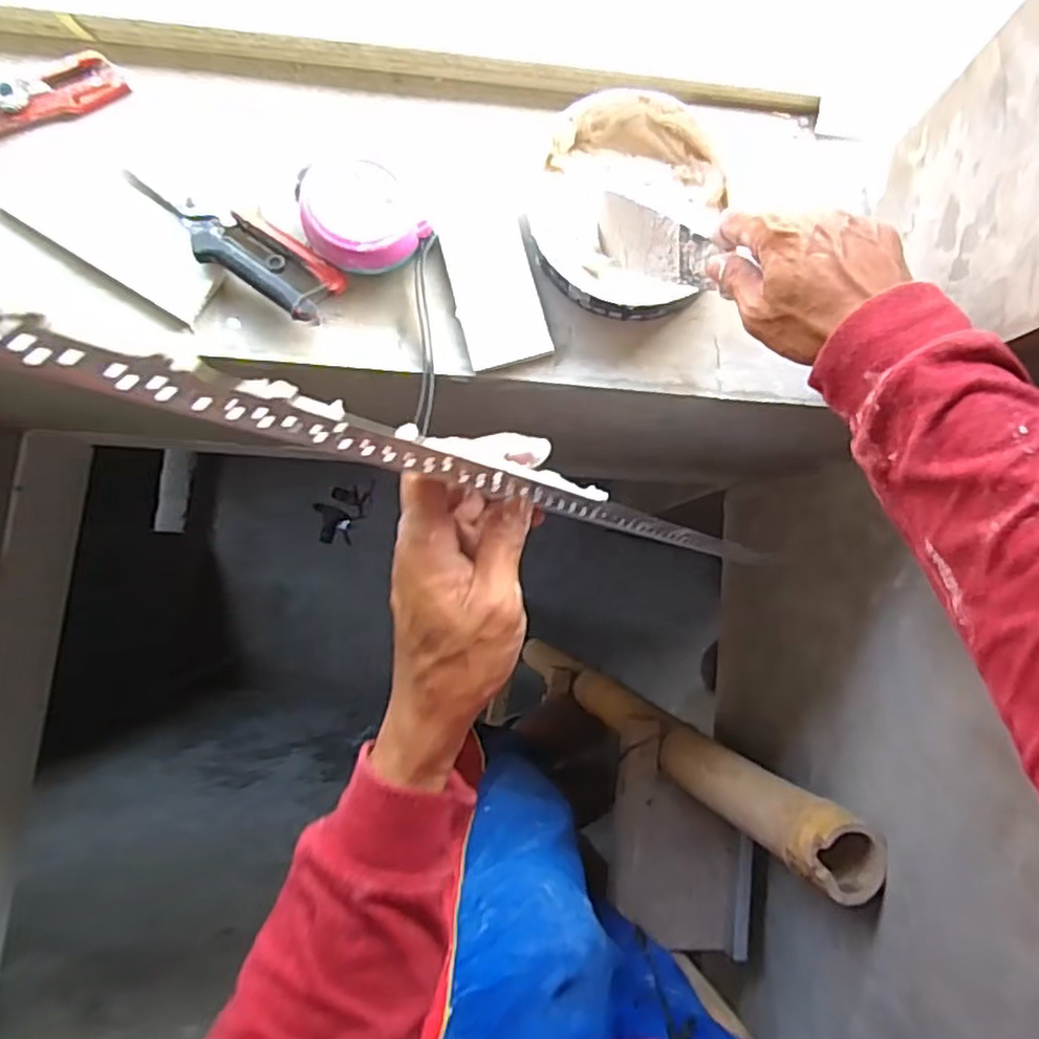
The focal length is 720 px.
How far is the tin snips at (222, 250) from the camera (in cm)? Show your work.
Edges: (124, 172), (333, 294)
Physical span ≈ 16.0 cm
Span in the image = sqrt((333 - 124)^2 + (294 - 172)^2) = 242 px
Distance from the camera = focal length * physical span / span in the image = 720 * 16.0 / 242 = 47.6 cm
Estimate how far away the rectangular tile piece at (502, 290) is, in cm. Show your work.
Edges: (473, 209), (516, 366)
Physical span ≈ 11.1 cm
Span in the image = sqrt((516 - 473)^2 + (366 - 209)^2) = 163 px
Distance from the camera = focal length * physical span / span in the image = 720 * 11.1 / 163 = 49.0 cm
